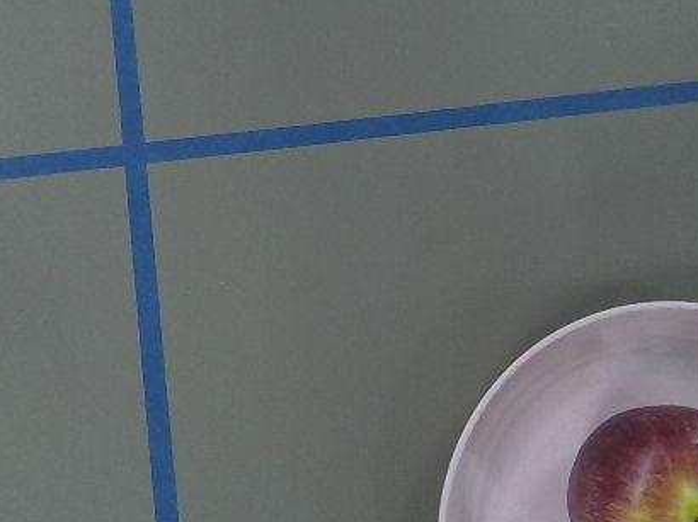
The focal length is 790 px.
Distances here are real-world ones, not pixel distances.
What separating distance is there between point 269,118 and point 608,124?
16.3 cm

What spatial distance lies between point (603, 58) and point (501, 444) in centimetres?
19.1

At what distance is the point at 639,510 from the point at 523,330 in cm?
10.2

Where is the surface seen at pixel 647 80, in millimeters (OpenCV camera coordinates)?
(145, -87, 379)

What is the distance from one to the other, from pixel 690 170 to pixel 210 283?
234 mm

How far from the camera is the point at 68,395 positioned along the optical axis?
1.198 feet

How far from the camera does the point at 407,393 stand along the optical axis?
14.33 inches

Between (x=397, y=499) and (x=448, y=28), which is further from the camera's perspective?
(x=448, y=28)

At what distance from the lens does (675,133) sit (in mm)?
376

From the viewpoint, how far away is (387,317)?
0.368m

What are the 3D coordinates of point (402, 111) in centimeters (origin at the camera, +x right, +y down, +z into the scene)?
(2.6, -7.2, 37.8)

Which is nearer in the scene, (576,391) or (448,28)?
(576,391)

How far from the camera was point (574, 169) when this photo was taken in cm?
37.5

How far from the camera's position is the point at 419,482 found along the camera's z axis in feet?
1.180

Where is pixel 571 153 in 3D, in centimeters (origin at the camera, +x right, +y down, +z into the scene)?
(10.6, -5.1, 37.6)

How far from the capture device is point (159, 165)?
37.7cm

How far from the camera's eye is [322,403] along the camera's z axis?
1.194 feet

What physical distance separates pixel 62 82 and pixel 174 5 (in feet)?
0.214

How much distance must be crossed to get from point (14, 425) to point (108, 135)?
0.141 m

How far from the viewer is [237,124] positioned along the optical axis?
1.241 feet
